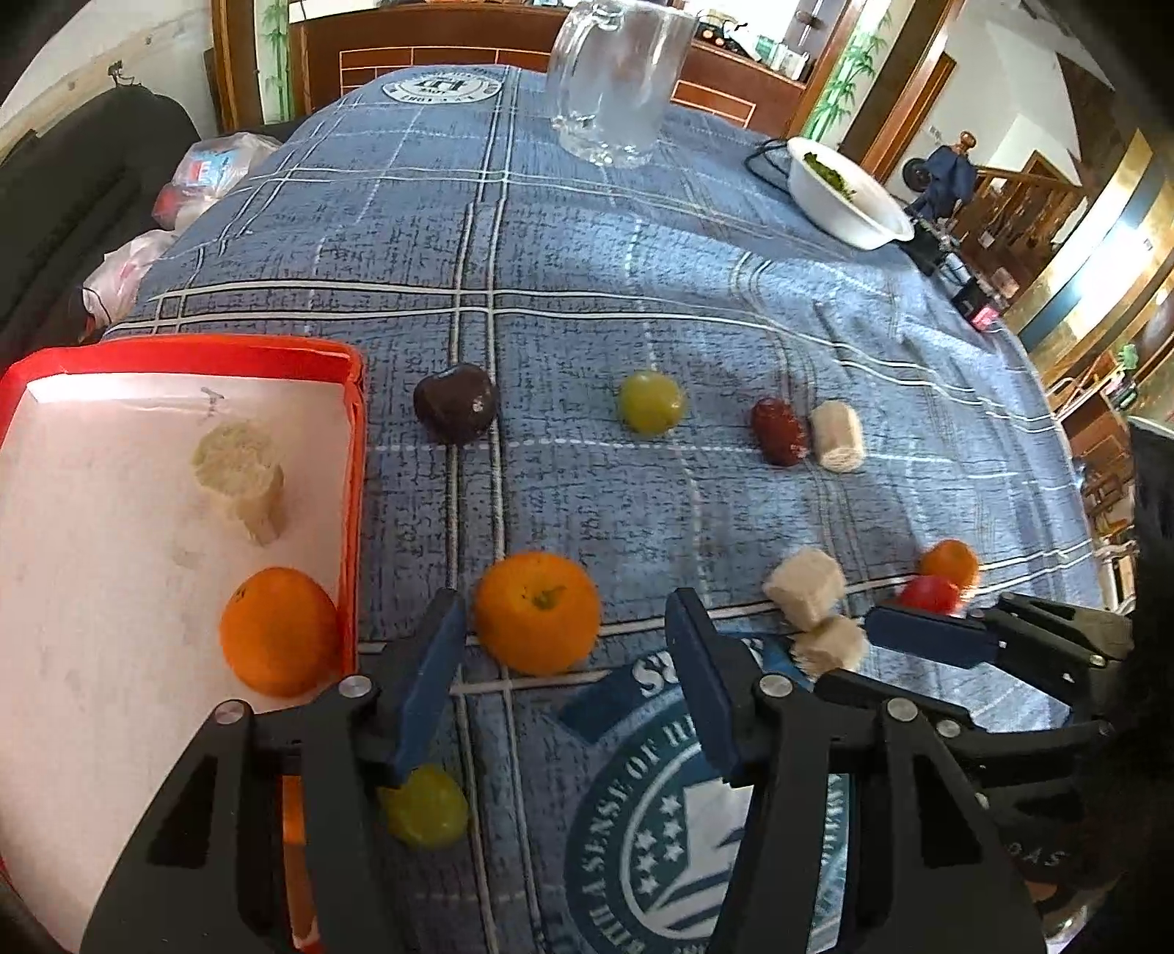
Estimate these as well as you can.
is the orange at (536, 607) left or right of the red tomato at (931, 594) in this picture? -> left
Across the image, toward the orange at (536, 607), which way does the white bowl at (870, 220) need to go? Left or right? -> left
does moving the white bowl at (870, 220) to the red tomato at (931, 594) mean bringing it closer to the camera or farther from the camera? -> closer
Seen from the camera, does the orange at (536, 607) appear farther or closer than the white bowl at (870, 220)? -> closer
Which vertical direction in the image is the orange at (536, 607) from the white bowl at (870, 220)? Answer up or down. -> down
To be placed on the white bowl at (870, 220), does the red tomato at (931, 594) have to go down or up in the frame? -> up
